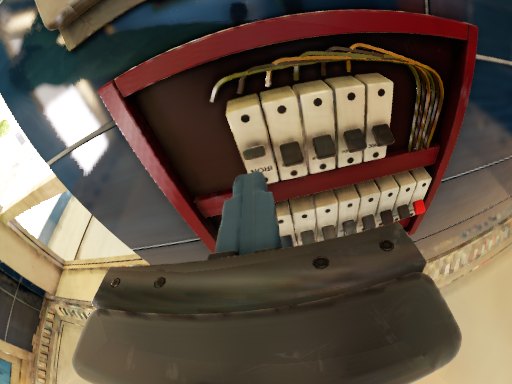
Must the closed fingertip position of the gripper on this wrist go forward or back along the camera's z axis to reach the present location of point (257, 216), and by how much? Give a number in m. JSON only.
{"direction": "back", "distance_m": 0.050}

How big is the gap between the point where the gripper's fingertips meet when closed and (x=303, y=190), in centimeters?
9.7

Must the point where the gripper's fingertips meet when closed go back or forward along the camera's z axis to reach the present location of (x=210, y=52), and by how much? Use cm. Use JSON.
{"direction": "back", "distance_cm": 3.1}

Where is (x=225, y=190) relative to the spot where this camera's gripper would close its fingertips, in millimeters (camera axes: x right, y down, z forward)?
(-30, 3, 82)

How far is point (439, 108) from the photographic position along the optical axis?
16.1 centimetres

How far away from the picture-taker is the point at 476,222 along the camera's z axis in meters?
0.41

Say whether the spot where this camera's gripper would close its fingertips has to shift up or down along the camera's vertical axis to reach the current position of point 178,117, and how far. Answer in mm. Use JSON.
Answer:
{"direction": "up", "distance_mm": 58}

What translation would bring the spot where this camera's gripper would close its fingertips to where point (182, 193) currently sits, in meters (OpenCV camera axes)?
(-0.071, 0.006, 0.061)

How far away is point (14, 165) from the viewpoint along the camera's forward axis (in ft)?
24.51

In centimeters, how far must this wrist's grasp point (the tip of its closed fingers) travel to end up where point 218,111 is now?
7.0

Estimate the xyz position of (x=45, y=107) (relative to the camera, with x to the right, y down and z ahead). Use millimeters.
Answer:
(-214, -86, 137)

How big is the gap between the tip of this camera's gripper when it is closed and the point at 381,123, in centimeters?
12.2

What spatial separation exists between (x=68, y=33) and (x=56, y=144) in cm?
12.8

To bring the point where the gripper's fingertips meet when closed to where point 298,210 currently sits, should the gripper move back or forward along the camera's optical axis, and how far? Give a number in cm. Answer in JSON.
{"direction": "forward", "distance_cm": 8.5}

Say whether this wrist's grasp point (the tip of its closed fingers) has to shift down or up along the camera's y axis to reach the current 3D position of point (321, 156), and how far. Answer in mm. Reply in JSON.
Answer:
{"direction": "up", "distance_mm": 23}

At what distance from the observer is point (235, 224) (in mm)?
101

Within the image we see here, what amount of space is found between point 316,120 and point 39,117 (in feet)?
0.91

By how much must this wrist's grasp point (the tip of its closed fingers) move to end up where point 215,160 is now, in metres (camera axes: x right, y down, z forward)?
(-0.036, -0.026, 0.054)

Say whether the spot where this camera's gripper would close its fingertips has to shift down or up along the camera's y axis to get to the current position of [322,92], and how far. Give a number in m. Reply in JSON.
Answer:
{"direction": "up", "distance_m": 0.066}

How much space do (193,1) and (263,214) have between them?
0.494 ft
